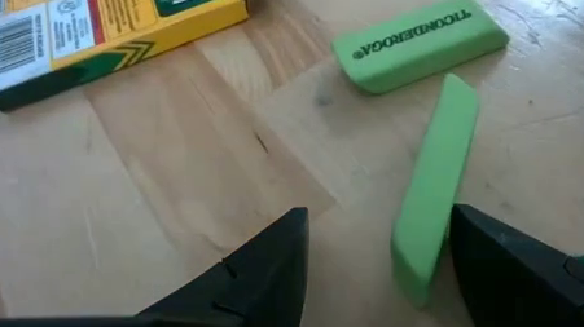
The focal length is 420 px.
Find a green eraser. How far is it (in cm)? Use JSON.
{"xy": [446, 32], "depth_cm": 13.5}
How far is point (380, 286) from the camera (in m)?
0.104
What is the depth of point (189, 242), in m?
0.115
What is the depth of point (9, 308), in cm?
11.0
